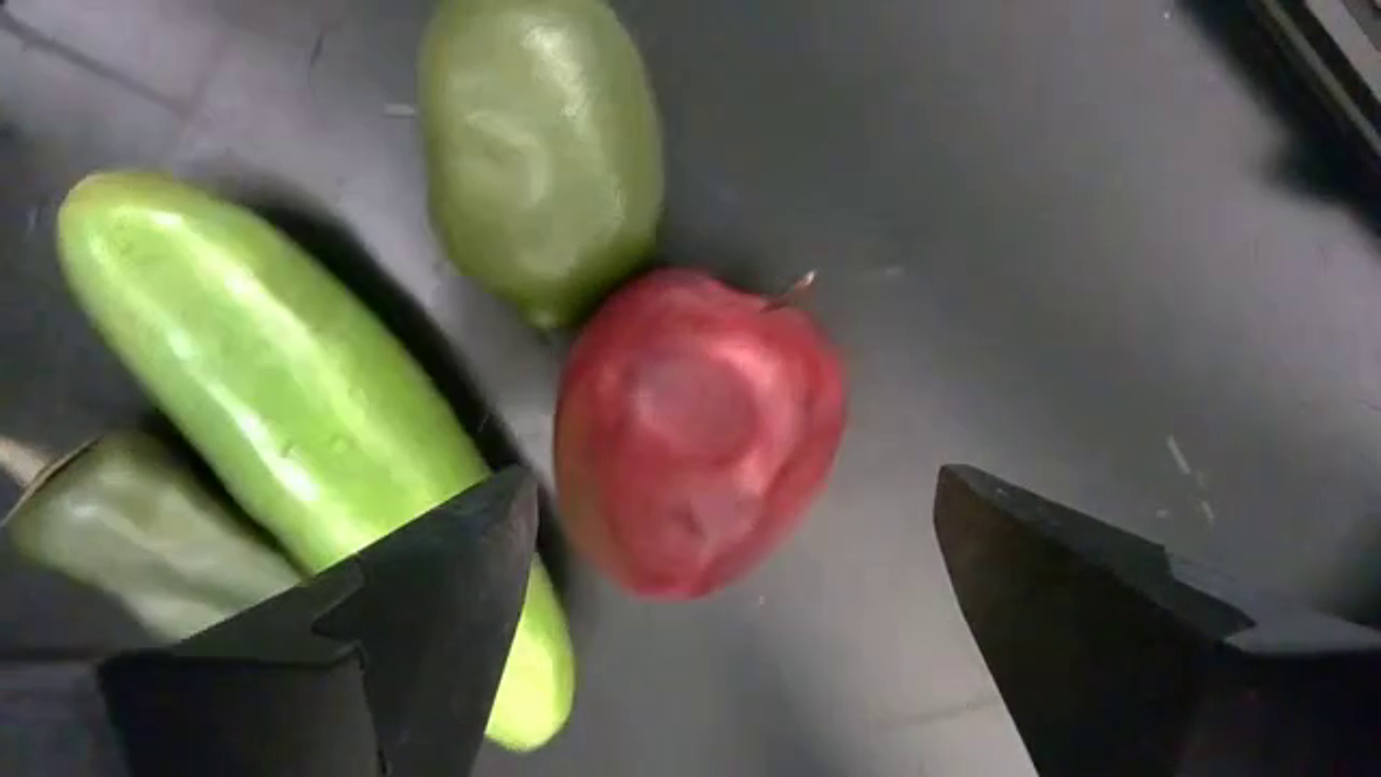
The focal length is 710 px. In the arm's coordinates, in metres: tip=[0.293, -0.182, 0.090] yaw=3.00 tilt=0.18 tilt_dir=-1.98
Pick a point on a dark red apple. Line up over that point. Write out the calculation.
Dark red apple: at (695, 428)
Going straight down, the gripper lands at: (728, 433)
Error right in the picture ≈ -0.007 m
Error up in the picture ≈ 0.001 m
Picture right, in the arm's axes = (cos(yaw), sin(yaw)) = (cos(3.00), sin(3.00)) = (-0.990, 0.141)
Picture up, in the arm's axes = (-sin(yaw), cos(yaw)) = (-0.141, -0.990)
Move = error right × picture right + error up × picture up = -0.007 × (-0.990, 0.141) + 0.001 × (-0.141, -0.990) = (0.007, -0.002) m
New position = tip + move = (0.293, -0.182) + (0.007, -0.002) = (0.300, -0.184) m
Length of the move = √(0.007² + (-0.002)²) = 0.007 m
Lined up before moving (within 0.02 m)? 0.007 < 0.02, so yes
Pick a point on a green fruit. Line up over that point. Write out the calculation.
Green fruit: at (540, 141)
Going straight down, the gripper lands at: (728, 433)
Error right in the picture ≈ -0.039 m
Error up in the picture ≈ 0.061 m
Picture right, in the arm's axes = (cos(yaw), sin(yaw)) = (cos(3.00), sin(3.00)) = (-0.990, 0.141)
Picture up, in the arm's axes = (-sin(yaw), cos(yaw)) = (-0.141, -0.990)
Move = error right × picture right + error up × picture up = -0.039 × (-0.990, 0.141) + 0.061 × (-0.141, -0.990) = (0.030, -0.066) m
New position = tip + move = (0.293, -0.182) + (0.030, -0.066) = (0.323, -0.248) m
Length of the move = √(0.030² + (-0.066)²) = 0.072 m
Lined up before moving (within 0.02 m)? 0.072 ≥ 0.02, so no
